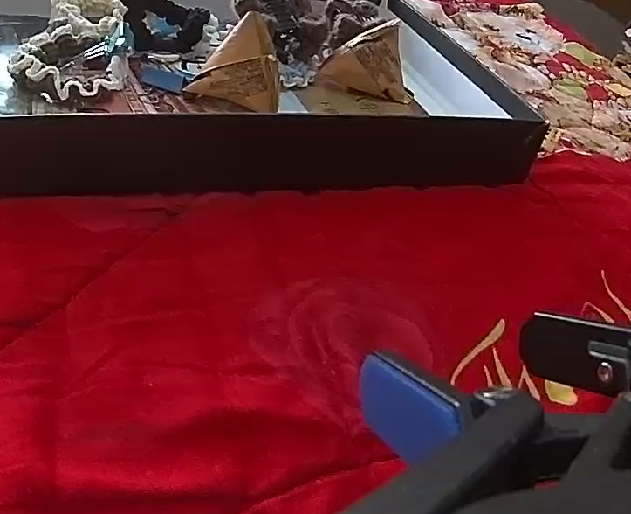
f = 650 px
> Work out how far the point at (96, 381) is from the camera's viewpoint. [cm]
20.4 cm
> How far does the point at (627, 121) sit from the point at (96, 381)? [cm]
48.1 cm
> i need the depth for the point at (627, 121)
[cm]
50.5 cm
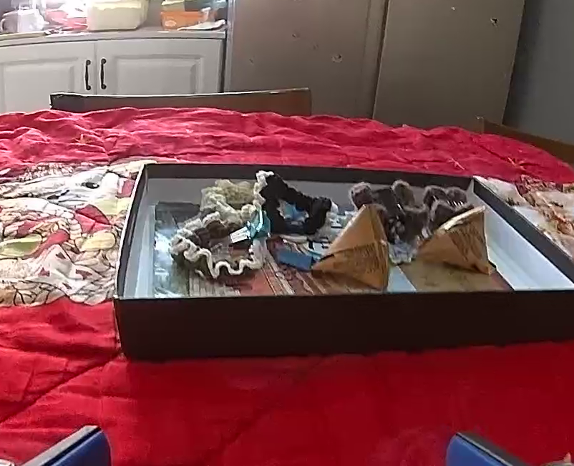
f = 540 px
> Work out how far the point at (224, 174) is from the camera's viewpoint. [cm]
46.5 cm
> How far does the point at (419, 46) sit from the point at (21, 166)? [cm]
132.8 cm
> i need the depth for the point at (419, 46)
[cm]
154.4 cm
